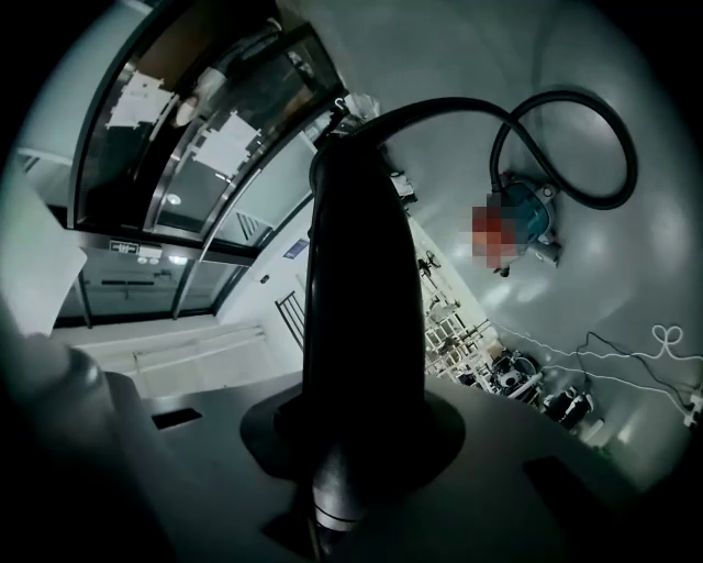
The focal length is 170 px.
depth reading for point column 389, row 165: 2.1 m.
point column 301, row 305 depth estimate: 3.8 m.
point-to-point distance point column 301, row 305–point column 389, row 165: 3.3 m.
